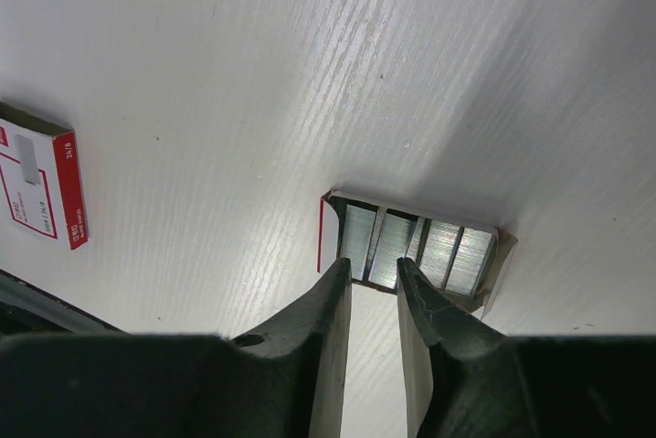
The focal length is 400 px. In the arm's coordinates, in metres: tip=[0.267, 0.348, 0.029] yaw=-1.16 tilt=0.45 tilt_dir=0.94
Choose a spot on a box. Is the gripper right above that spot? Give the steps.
Box: pixel (36, 179)
Going straight down, the gripper lands at: (381, 244)
Gap right in the image ≈ -0.167 m
Gap up in the image ≈ 0.014 m
Image right, in the arm's axes = (cos(yaw), sin(yaw)) = (cos(-1.16), sin(-1.16)) = (0.399, -0.917)
Image up, in the arm's axes = (-sin(yaw), cos(yaw)) = (0.917, 0.399)
Move = gap right * image right + gap up * image up = -0.167 * (0.399, -0.917) + 0.014 * (0.917, 0.399) = (-0.054, 0.159) m
Goal = tip + move = (0.267, 0.348) + (-0.054, 0.159) = (0.213, 0.507) m
Length of the move = sqrt((-0.054)^2 + 0.159^2) = 0.168 m
Lined up (within 0.02 m)? 0.168 >= 0.02, so no
